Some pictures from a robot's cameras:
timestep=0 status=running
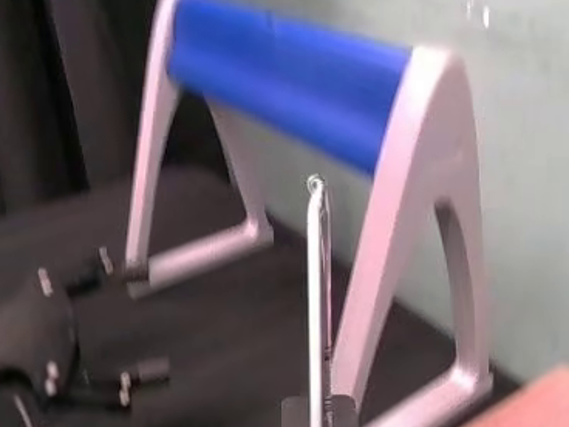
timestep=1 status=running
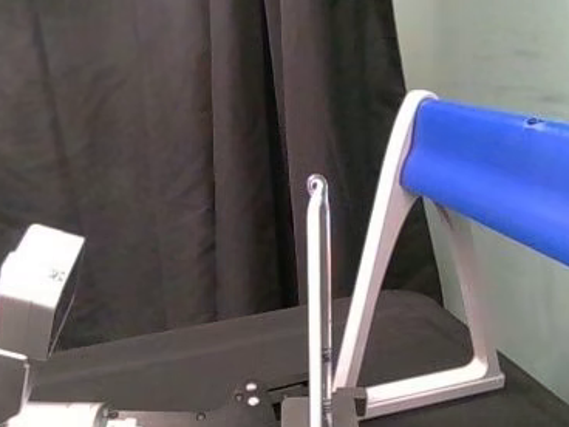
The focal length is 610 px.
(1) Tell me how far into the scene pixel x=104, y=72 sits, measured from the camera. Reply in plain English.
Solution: Its depth is about 112.1 cm.
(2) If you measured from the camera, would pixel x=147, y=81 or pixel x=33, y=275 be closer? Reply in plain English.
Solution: pixel x=33, y=275
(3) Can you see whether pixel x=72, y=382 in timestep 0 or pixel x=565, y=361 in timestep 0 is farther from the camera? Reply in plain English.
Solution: I think pixel x=565, y=361 in timestep 0.
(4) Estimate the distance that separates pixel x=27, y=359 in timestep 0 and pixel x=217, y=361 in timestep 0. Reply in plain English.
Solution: Best guess: 18.3 cm.
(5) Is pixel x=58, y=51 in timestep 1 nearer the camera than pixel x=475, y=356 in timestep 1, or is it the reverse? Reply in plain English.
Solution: Going with pixel x=475, y=356 in timestep 1.
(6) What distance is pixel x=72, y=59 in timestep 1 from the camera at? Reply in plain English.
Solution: Looks like 112.0 cm.
